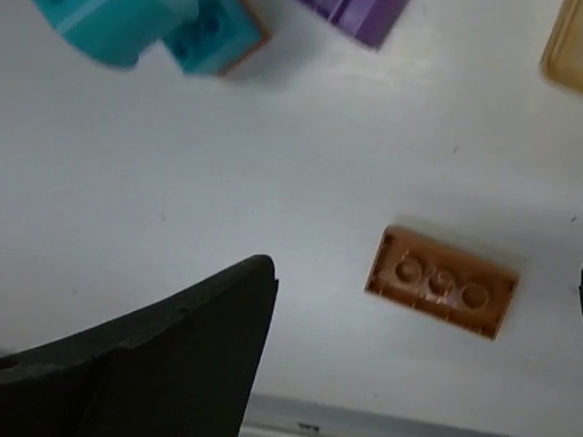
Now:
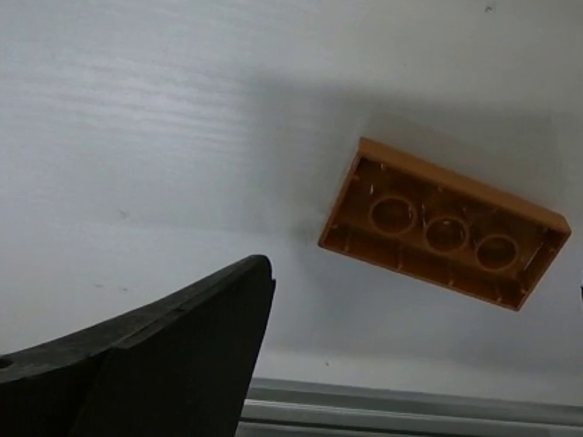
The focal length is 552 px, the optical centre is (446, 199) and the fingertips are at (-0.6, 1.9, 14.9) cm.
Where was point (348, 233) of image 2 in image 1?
[381, 283]
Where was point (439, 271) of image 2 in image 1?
[439, 309]
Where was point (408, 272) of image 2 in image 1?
[418, 309]
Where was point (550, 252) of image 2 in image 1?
[509, 295]
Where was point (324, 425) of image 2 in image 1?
out of view
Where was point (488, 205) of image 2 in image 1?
[468, 265]
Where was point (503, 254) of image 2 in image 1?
[479, 297]
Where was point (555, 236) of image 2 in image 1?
[512, 284]
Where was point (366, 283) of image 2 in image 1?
[394, 323]
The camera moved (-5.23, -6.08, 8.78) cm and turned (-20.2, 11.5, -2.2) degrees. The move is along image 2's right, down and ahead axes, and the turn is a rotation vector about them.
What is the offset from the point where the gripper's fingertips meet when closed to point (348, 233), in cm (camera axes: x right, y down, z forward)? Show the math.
Same point in image 1: (381, 283)
Lens distortion: small
Corrected for the turn = (381, 283) rotated by (20.2, -11.5, 2.2) degrees = (262, 80)
Parallax in y = 80 - 233 = -153 px
Pixels from centre = 80 - 199 = -119 px
Depth = (focal length · move down - pixels from centre · move ahead) / parallax = (552 · (-6.08) - (-119) · 8.78) / (-153) = (-3356.16 - (-1044.82)) / (-153) = -2311.34 / (-153) = 15.1 cm
Right of the camera = (x - centre x) · depth / focal length = (348 - 446) · 15.1 / 552 = -2.7 cm
Down from the camera = (y - centre y) · depth / focal length = (233 - 199) · 15.1 / 552 = 0.9 cm
From the fingertips = (right, down, depth) - fingertips = (-2.7, 0.9, 15.1) - (-0.6, 1.9, 14.9) = (-2.1, -1.0, 0.2) cm
Between the fingers? maybe
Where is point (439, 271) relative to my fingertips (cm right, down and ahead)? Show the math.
Same point in image 1: (439, 309)
Lens distortion: small
Corrected for the turn = (439, 309) rotated by (20.2, -11.5, 2.2) degrees = (325, 109)
Parallax in y = 109 - 271 = -162 px
Pixels from centre = 109 - 199 = -90 px
Depth = (focal length · move down - pixels from centre · move ahead) / parallax = (552 · (-6.08) - (-90) · 8.78) / (-162) = (-3356.16 - (-790.2)) / (-162) = -2565.96 / (-162) = 15.8 cm
Right of the camera = (x - centre x) · depth / focal length = (439 - 446) · 15.8 / 552 = -0.2 cm
Down from the camera = (y - centre y) · depth / focal length = (271 - 199) · 15.8 / 552 = 2.1 cm
From the fingertips = (right, down, depth) - fingertips = (-0.2, 2.1, 15.8) - (-0.6, 1.9, 14.9) = (0.4, 0.2, 0.9) cm
Between the fingers? maybe
